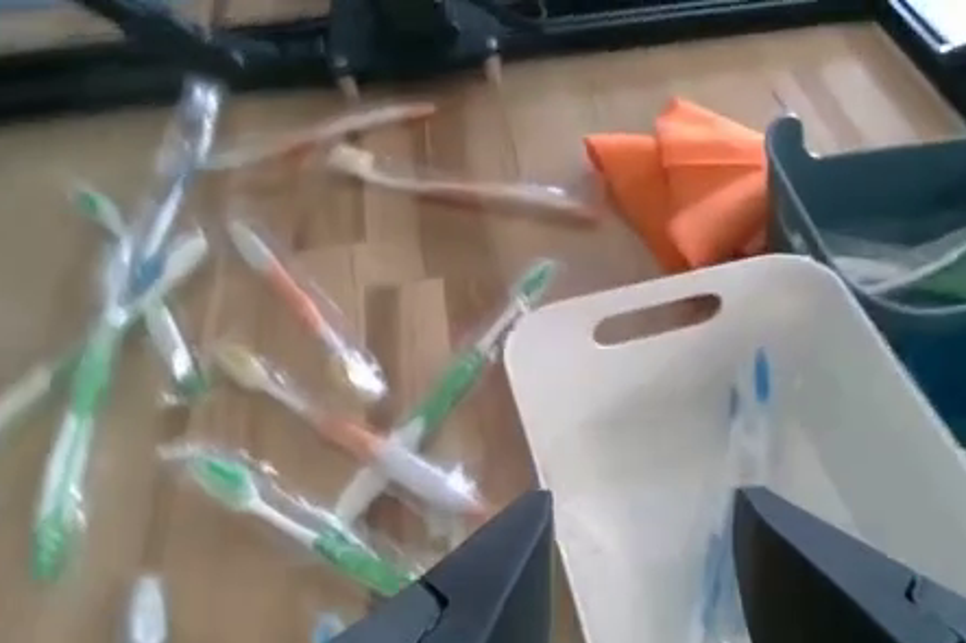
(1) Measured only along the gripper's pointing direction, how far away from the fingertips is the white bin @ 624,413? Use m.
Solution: 0.211
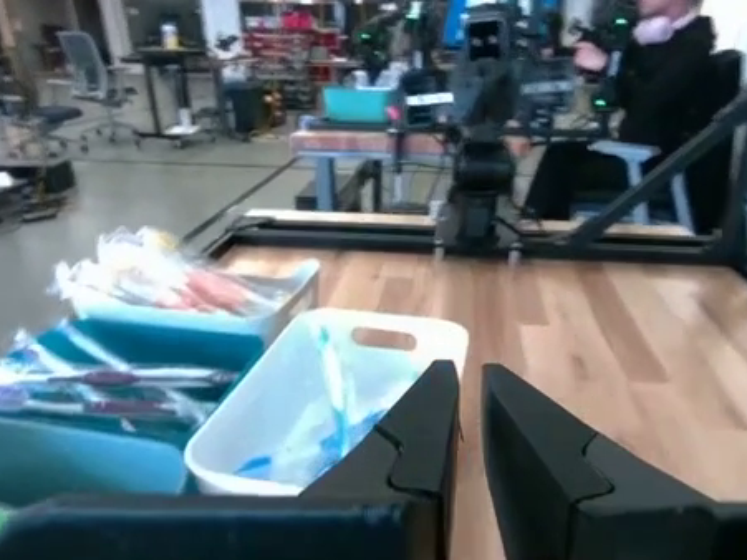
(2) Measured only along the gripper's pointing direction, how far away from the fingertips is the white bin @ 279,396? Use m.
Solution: 0.257
